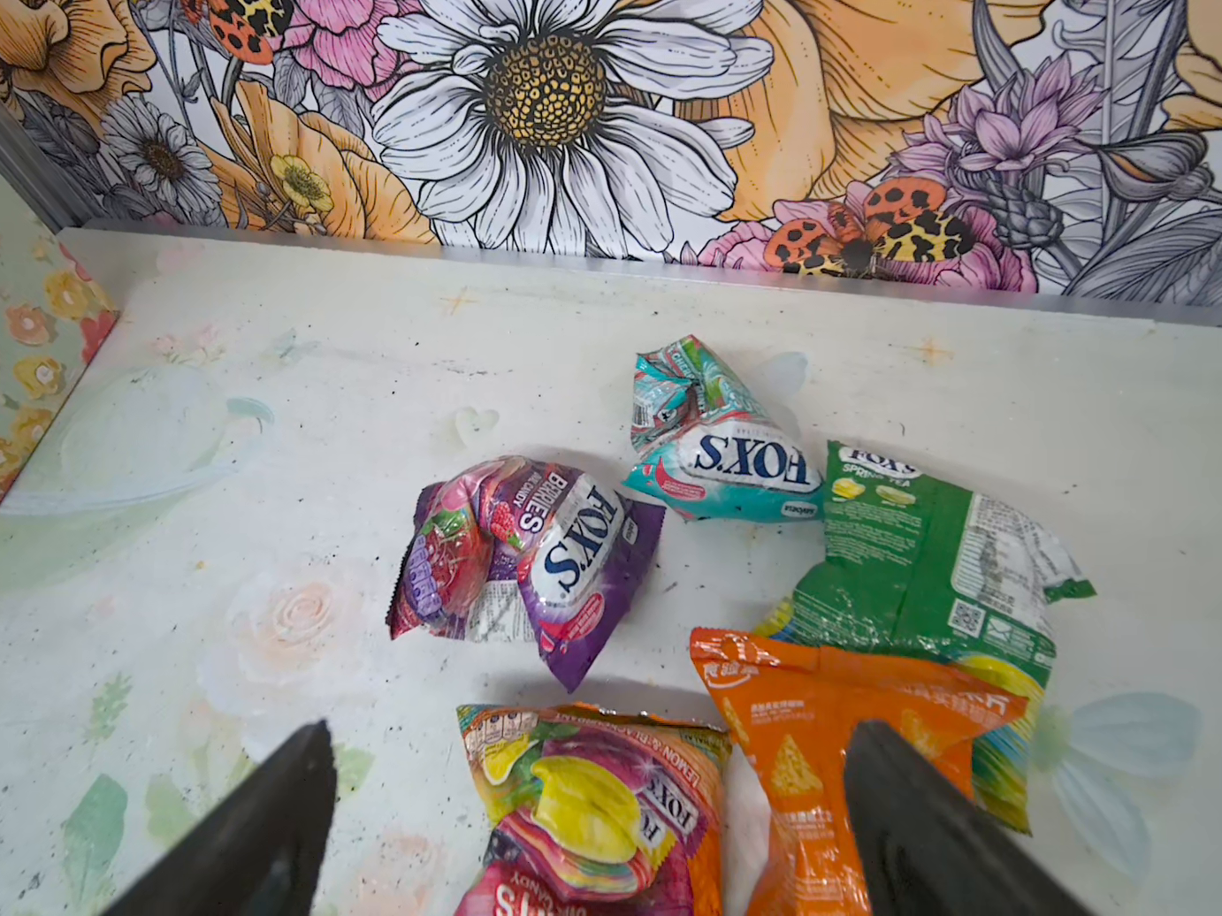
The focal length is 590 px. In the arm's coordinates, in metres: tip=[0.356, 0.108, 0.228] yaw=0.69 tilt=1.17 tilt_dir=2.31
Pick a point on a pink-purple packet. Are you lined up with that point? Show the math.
Pink-purple packet: pixel (540, 562)
Going straight down, the gripper lands at: (638, 871)
Gap right in the picture ≈ -0.040 m
Gap up in the picture ≈ 0.115 m
Picture right, in the arm's axes = (cos(yaw), sin(yaw)) = (cos(0.69), sin(0.69)) = (0.771, 0.637)
Picture up, in the arm's axes = (-sin(yaw), cos(yaw)) = (-0.637, 0.771)
Move = gap right * picture right + gap up * picture up = -0.040 * (0.771, 0.637) + 0.115 * (-0.637, 0.771) = (-0.104, 0.063) m
New position = tip + move = (0.356, 0.108) + (-0.104, 0.063) = (0.252, 0.171) m
Length of the move = sqrt((-0.104)^2 + 0.063^2) = 0.122 m
Lined up (within 0.02 m)? 0.122 >= 0.02, so no
